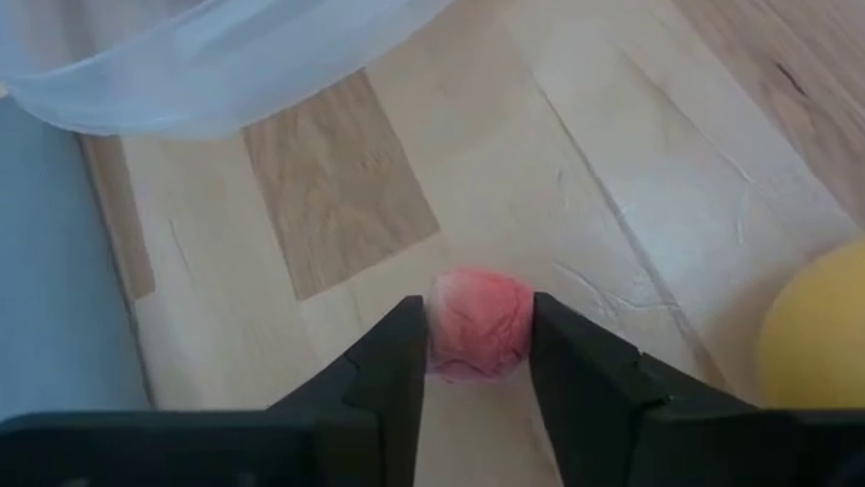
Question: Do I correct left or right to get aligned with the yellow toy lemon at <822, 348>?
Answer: right

